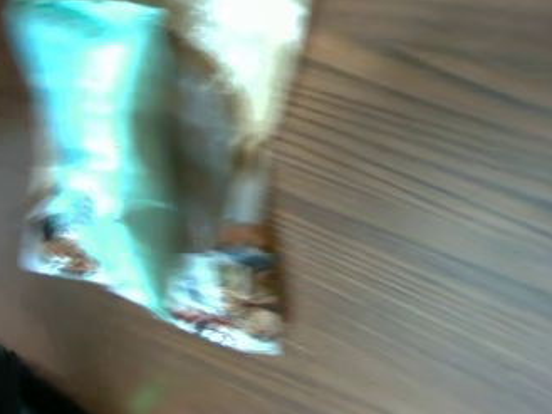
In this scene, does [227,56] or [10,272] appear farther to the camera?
[10,272]

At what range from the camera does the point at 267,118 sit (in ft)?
0.67

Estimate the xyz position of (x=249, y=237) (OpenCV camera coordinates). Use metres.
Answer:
(-0.011, 0.013, 0.236)

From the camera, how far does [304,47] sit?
0.20 m

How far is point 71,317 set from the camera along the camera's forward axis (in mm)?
419

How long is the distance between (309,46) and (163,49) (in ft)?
0.18

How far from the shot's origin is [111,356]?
408 millimetres

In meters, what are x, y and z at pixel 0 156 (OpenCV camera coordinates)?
(-0.182, -0.034, 0.369)

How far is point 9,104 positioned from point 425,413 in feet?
0.94

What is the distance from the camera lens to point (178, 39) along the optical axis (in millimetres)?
184

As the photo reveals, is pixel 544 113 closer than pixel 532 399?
Yes

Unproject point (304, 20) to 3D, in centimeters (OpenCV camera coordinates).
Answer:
(1.0, -6.7, 19.1)

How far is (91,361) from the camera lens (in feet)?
1.42

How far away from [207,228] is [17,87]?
17.2cm

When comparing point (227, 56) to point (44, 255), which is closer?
point (227, 56)

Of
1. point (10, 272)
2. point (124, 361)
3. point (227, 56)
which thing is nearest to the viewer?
point (227, 56)

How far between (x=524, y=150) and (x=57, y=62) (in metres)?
0.16

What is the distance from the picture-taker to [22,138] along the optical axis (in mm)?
341

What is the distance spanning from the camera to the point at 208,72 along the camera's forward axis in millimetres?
190

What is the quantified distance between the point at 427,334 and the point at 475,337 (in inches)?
0.82

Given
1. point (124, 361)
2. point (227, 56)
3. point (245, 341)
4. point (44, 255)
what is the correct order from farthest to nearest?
point (124, 361) → point (44, 255) → point (245, 341) → point (227, 56)

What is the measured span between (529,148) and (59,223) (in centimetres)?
23.1

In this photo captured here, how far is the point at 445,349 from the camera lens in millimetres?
223
